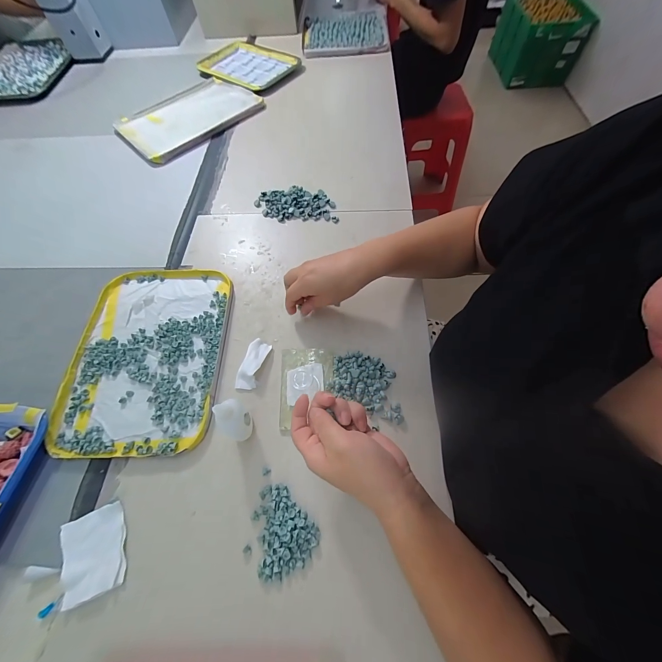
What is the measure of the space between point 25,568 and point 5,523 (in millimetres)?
56

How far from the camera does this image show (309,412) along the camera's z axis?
29.3 centimetres

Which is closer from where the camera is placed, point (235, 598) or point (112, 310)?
point (235, 598)

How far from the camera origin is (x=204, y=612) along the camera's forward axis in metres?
0.274

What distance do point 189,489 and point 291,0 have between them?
131.6cm

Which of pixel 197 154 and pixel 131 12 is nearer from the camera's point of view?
pixel 197 154

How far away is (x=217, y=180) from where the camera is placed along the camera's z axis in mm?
584

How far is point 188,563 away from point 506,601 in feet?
0.975

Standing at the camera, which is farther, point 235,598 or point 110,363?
point 110,363

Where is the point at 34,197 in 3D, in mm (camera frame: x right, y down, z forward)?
(-603, -271, 578)

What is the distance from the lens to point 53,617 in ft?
0.952

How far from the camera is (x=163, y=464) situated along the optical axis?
0.342 m

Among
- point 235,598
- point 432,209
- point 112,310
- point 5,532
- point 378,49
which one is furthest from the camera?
point 432,209

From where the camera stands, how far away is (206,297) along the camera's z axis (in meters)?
0.448

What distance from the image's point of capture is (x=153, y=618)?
0.275 m

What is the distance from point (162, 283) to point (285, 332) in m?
0.227

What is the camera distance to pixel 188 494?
12.85 inches

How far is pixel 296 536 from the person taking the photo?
0.294 metres

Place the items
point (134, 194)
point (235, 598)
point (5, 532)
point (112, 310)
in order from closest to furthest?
point (235, 598)
point (5, 532)
point (112, 310)
point (134, 194)

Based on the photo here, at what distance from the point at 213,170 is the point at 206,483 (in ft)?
1.929

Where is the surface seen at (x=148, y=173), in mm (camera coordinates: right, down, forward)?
(-379, -329, 592)

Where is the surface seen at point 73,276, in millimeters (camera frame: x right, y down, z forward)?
(-444, -94, 489)

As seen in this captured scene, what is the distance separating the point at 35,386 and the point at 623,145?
2.246 feet
